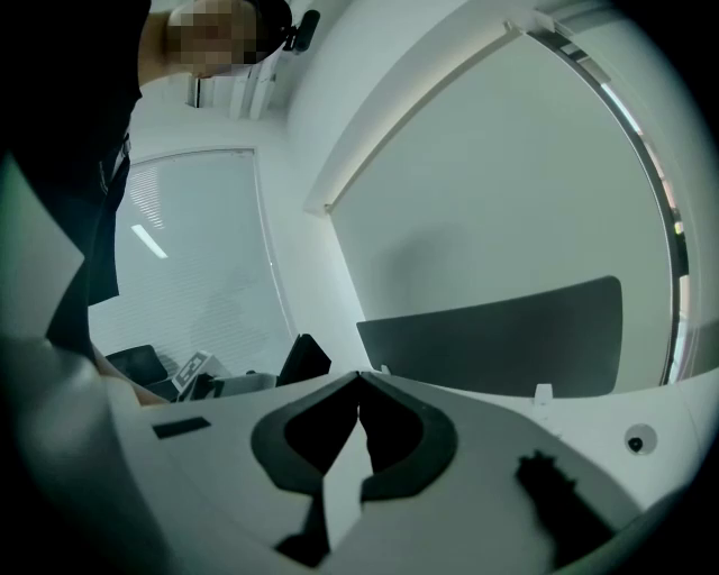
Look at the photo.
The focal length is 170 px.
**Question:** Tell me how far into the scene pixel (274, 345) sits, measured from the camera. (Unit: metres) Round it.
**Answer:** roughly 0.77 m

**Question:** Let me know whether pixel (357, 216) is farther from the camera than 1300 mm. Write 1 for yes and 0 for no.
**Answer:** 0

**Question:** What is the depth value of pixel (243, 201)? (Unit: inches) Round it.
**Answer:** roughly 33 in

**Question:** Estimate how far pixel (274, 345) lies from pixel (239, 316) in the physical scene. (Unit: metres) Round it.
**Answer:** roughly 0.22 m

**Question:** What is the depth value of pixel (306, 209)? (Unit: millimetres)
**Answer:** roughly 1003 mm

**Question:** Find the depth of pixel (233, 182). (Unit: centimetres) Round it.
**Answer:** roughly 83 cm

